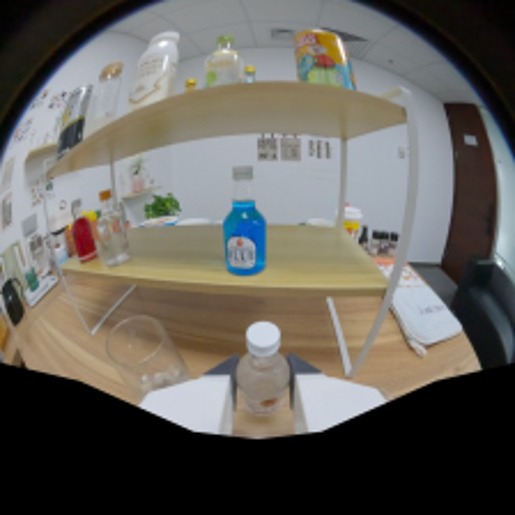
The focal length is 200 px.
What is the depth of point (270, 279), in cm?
18.4
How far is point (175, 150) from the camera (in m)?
1.770
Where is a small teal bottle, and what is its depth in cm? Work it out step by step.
Position in the image: (244, 228)
Edges: (244, 166), (244, 274)
Size in the image = 274 - 166 = 108 px
True size ~ 9.7 cm
Depth = focal length * true size / size in the image = 200 * 9.7 / 108 = 18.0 cm
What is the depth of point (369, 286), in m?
0.166
